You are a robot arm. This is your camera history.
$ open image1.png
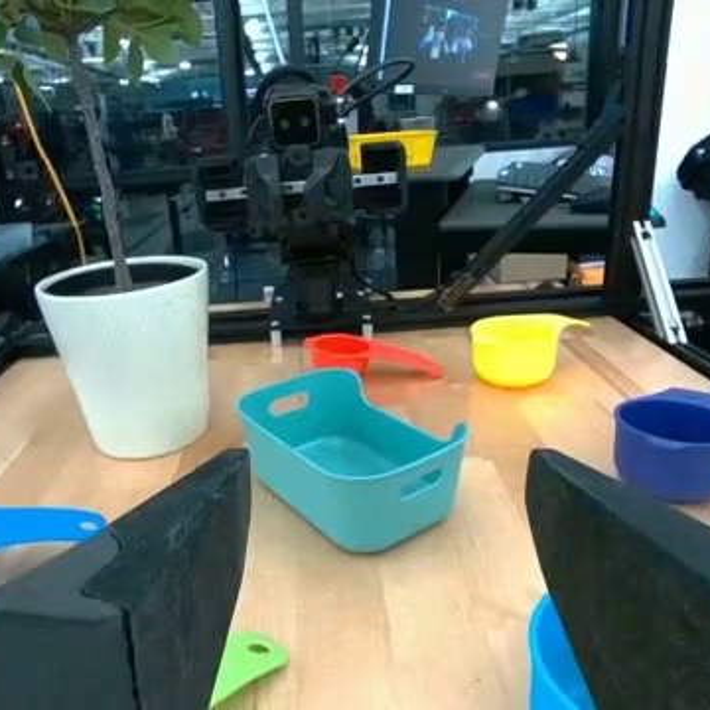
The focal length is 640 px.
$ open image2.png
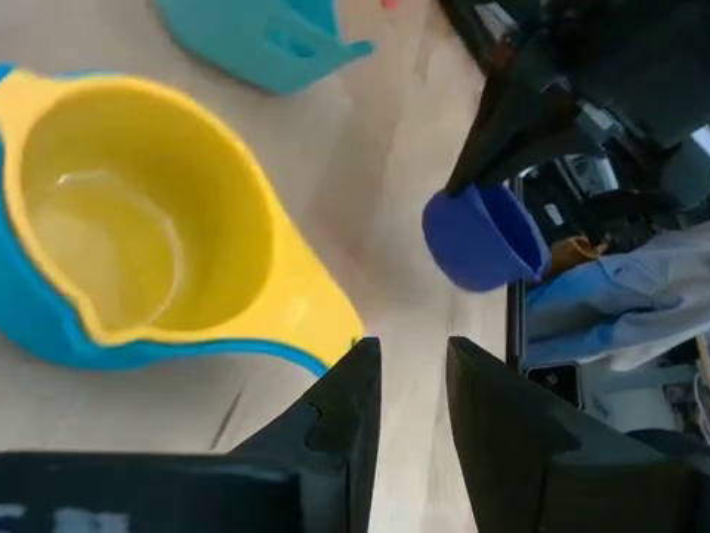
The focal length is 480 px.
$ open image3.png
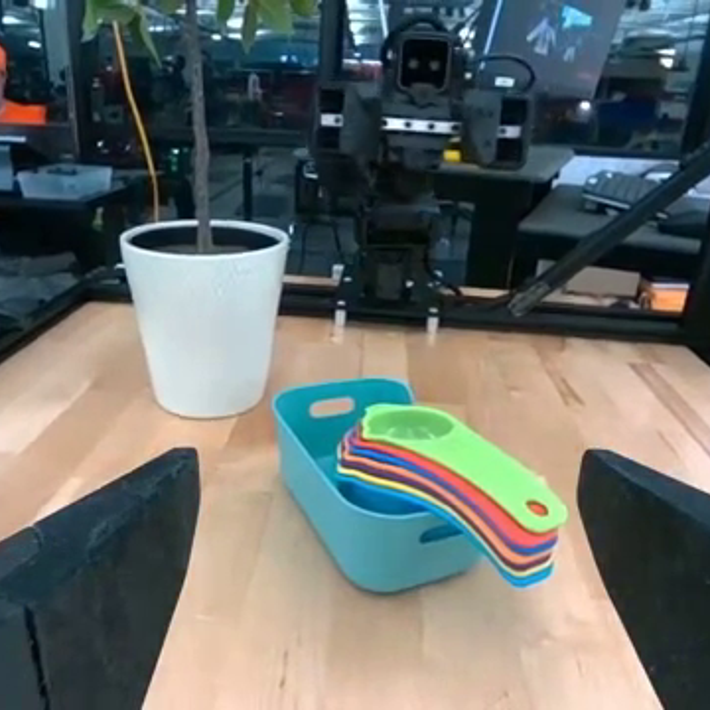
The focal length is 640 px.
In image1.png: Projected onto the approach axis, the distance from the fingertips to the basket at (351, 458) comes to 34 cm.
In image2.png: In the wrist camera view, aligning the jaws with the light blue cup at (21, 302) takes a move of 10 cm to the left and 1 cm up.
